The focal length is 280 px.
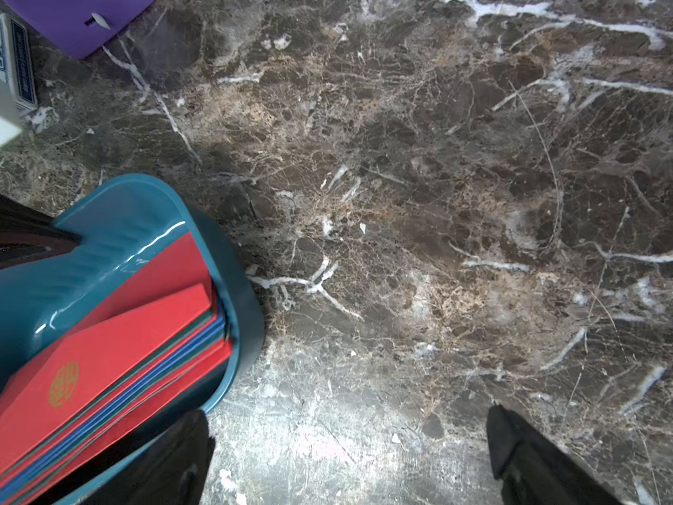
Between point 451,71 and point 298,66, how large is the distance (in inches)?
5.30

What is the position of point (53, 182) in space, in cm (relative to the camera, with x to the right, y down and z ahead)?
(-28.6, -6.6, 30.1)

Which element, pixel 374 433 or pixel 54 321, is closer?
pixel 374 433

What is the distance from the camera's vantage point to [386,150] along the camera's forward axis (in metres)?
0.24

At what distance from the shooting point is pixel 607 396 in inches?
7.60

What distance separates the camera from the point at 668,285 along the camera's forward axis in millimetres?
192

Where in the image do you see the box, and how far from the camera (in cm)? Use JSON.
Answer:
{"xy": [14, 297], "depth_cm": 24.2}

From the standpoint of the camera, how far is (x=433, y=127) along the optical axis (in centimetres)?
23.4

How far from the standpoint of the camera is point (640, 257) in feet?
0.65

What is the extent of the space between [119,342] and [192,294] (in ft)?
0.20

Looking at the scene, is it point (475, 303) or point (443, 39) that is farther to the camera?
point (443, 39)

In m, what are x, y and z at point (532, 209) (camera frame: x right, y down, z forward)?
(0.153, -0.031, 0.214)

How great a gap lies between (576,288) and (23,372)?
42.9 cm

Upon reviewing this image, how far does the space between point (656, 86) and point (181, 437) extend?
352mm

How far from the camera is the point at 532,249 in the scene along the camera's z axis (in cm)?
21.1

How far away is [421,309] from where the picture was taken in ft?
0.73

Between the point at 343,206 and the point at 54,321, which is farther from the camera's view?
the point at 54,321

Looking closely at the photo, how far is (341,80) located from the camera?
0.830ft
